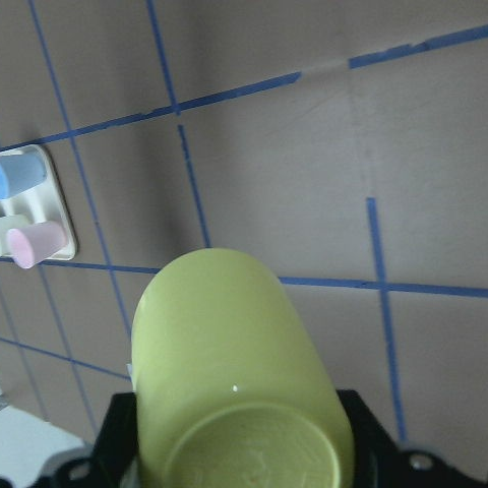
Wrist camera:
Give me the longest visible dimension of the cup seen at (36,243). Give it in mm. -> 103
